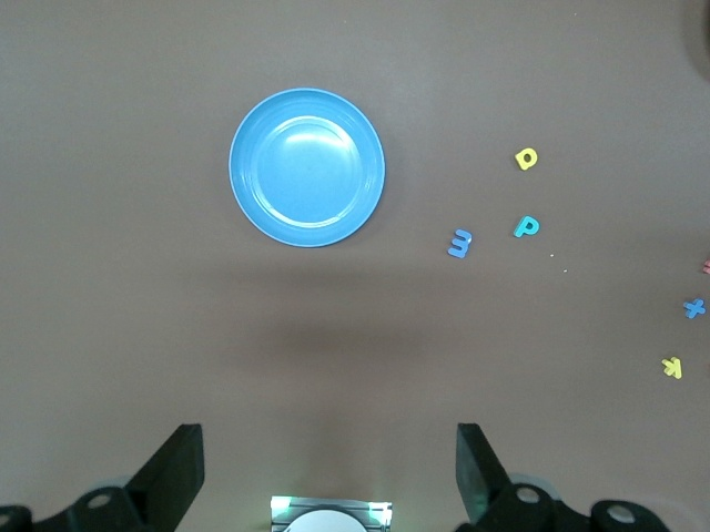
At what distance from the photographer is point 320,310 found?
614 millimetres

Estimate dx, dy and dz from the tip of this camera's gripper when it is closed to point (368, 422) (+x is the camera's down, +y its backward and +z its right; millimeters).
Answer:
(170, -492, 26)

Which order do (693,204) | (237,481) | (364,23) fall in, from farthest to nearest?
(237,481) > (693,204) > (364,23)

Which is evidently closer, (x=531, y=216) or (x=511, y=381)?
(x=531, y=216)

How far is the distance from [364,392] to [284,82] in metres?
0.45

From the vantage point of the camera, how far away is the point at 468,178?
57.4cm

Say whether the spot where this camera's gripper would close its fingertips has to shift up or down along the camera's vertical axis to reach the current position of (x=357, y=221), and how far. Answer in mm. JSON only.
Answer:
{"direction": "up", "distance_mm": 128}

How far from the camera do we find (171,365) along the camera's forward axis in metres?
0.63

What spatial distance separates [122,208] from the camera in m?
0.58

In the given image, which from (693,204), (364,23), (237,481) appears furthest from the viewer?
(237,481)

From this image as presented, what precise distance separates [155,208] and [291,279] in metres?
0.21

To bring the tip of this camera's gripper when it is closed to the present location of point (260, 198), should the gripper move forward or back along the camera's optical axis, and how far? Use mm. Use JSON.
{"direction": "forward", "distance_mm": 403}

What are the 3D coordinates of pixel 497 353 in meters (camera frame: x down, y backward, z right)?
(0.121, -0.631, 0.205)

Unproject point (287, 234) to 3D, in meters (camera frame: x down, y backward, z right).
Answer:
(-0.049, -0.573, -0.094)

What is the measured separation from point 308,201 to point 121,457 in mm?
501

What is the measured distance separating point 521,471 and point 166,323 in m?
0.59

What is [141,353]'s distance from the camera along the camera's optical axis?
2.057 ft

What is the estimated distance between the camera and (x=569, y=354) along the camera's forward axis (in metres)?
0.63

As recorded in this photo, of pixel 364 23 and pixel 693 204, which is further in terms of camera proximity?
pixel 693 204

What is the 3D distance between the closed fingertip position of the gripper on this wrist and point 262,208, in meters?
0.45

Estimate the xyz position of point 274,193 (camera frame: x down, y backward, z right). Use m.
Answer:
(-0.103, -0.570, -0.111)

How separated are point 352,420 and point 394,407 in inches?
2.66

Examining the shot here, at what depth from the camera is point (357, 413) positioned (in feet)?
2.14

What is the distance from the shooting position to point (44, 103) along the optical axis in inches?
21.50

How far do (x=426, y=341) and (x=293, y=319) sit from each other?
0.20 meters

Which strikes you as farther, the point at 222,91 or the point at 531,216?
the point at 531,216

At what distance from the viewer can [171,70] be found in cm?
53.9
